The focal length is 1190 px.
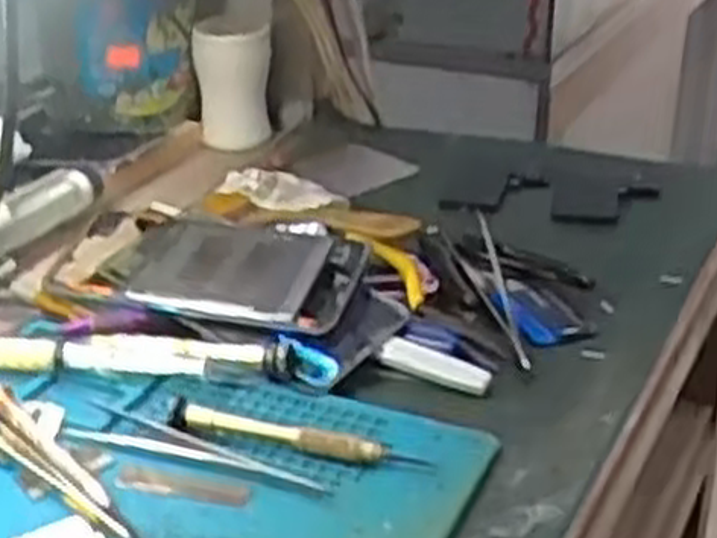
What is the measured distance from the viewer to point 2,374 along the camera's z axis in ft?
1.810

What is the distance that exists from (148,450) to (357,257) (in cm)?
16.0

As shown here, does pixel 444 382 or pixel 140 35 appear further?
pixel 140 35

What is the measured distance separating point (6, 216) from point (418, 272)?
0.744 ft

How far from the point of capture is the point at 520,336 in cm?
57.3

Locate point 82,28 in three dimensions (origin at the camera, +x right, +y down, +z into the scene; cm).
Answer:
(-18.3, -16.0, 77.7)

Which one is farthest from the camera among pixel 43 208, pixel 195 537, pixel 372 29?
pixel 372 29

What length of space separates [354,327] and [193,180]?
268 millimetres

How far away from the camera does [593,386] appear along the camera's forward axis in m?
0.555

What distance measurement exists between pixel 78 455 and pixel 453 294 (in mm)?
219

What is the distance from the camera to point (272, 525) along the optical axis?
455mm

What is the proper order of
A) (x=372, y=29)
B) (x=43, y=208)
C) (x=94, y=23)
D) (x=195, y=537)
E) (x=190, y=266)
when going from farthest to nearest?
(x=372, y=29), (x=94, y=23), (x=43, y=208), (x=190, y=266), (x=195, y=537)

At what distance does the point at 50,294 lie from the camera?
0.606 m

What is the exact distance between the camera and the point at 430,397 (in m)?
0.537

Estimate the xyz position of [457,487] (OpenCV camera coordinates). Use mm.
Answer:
(39, 86, 475)

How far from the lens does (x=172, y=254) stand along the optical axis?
614mm

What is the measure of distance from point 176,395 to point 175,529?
81 millimetres

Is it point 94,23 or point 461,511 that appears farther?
point 94,23

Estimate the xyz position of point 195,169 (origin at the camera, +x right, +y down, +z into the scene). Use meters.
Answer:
(-0.110, -0.067, 0.798)

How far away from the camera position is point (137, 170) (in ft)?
2.477

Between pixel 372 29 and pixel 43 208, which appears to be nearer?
pixel 43 208

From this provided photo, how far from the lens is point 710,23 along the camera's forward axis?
212.4 centimetres

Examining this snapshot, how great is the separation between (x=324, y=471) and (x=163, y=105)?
0.406 meters
